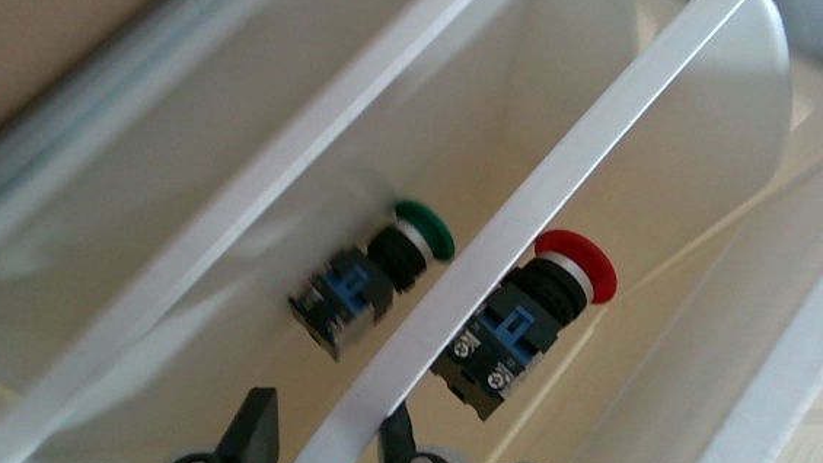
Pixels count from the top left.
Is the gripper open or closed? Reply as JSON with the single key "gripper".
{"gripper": "open"}
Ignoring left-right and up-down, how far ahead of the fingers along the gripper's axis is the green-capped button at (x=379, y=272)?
9.3 cm
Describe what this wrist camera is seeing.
The camera looks down at an angle into pale, white-walled compartments. Two push-button switches with black bodies and blue parts lie in neighbouring compartments, one with a green cap and one with a red cap. Dark gripper fingertips show at the bottom edge, and the picture is a little blurry.
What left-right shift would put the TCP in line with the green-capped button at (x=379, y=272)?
1.8 cm to the right
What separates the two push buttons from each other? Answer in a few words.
A white divider wall
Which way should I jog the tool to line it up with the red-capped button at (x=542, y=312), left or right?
right
